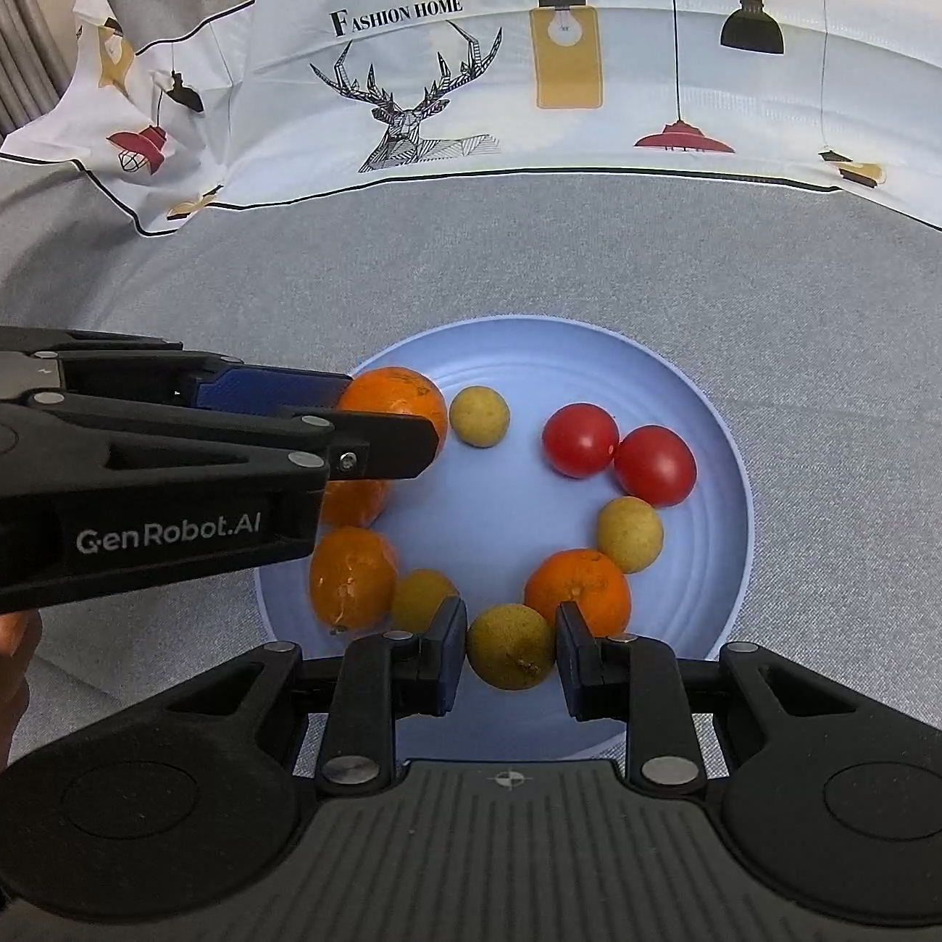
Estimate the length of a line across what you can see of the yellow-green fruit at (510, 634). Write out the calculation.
Real size: about 2.2 cm
Opposite edges: (510, 603), (510, 690)
Apparent size = 690 - 603 = 87 px
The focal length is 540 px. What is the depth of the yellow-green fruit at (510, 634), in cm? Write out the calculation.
Distance from the camera = focal length * real size / apparent size = 540 * 2.2 / 87 = 13.7 cm
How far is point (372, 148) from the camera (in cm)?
42.9
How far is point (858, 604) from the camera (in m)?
0.187
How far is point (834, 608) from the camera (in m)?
0.189
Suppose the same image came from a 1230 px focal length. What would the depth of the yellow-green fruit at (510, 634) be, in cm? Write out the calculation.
Distance from the camera = focal length * real size / apparent size = 1230 * 2.2 / 87 = 31.1 cm
